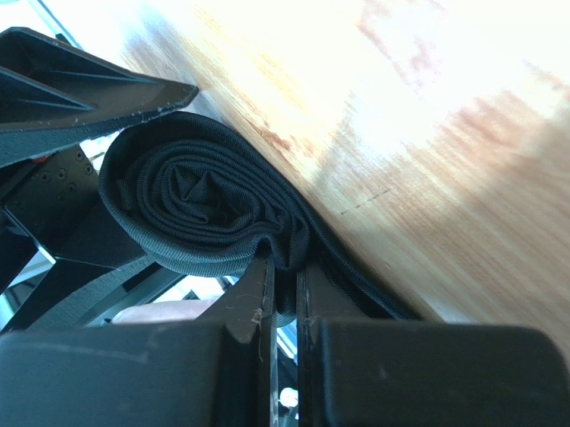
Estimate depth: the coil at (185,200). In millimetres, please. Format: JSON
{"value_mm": 156}
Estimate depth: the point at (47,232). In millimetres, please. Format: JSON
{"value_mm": 192}
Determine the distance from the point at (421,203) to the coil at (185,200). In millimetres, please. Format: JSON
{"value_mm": 105}
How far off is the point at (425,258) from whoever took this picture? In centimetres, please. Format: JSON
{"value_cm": 8.8}
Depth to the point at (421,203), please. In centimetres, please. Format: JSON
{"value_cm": 7.5}
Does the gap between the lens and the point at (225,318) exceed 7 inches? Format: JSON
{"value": false}
